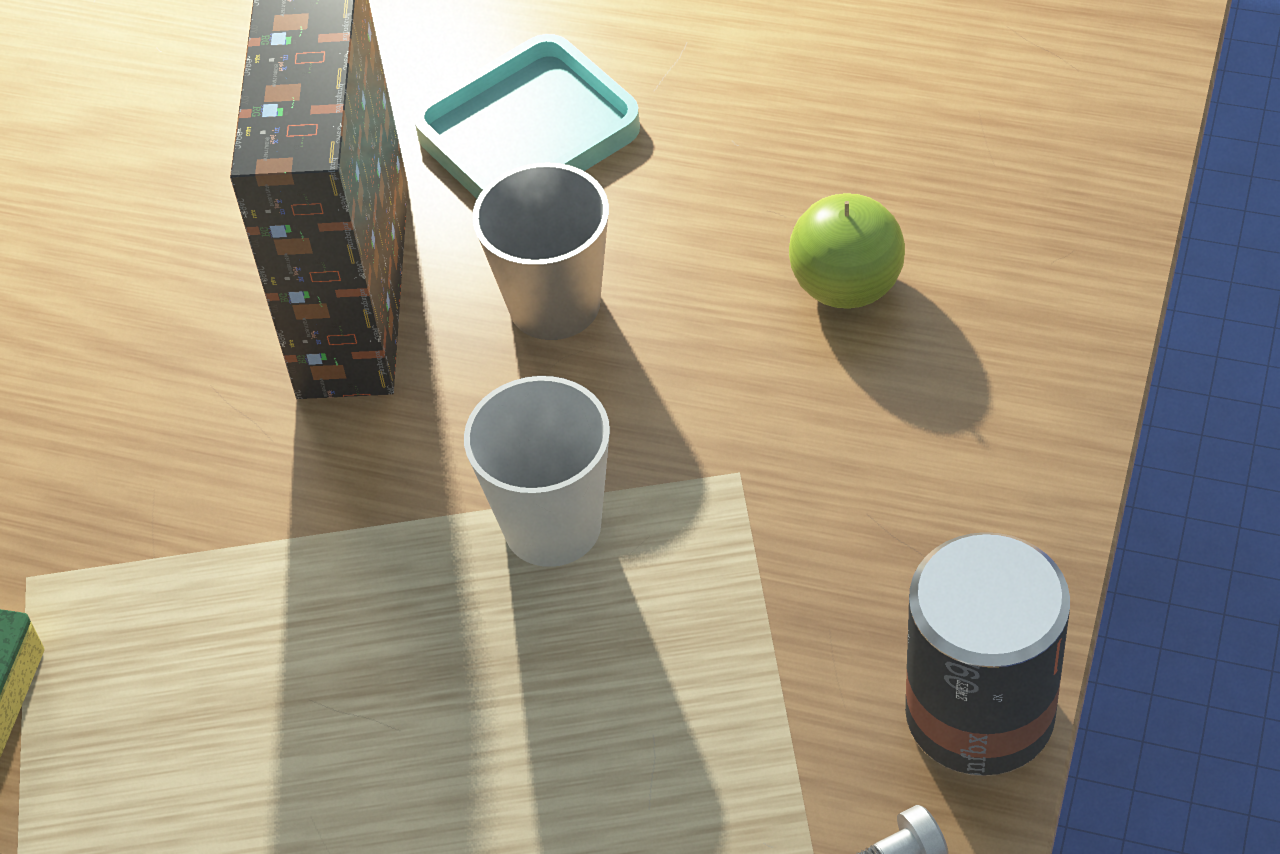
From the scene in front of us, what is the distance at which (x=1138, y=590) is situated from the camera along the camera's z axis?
2012 millimetres

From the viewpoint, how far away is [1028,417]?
131.3 centimetres

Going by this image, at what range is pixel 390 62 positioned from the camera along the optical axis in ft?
4.973

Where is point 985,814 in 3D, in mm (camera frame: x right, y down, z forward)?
(167, 188, 1170)

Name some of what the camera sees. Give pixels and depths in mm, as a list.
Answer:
- box (323, 192): 1221 mm
- tray (527, 114): 1475 mm

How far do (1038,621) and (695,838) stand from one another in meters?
0.203

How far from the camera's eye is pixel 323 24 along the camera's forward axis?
127.3 cm

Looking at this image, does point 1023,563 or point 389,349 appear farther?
point 389,349

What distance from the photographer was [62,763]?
122.3 centimetres

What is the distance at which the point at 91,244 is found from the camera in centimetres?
143.9

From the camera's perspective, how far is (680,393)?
4.396 ft

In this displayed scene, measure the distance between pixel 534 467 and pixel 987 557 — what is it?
0.900 ft

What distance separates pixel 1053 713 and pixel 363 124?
0.476 metres

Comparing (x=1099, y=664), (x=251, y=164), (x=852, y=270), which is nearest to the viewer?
(x=251, y=164)

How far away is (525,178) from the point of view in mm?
1348

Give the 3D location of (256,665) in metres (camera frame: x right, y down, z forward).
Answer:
(-0.199, 0.124, 1.251)

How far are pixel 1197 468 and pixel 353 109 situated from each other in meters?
1.054
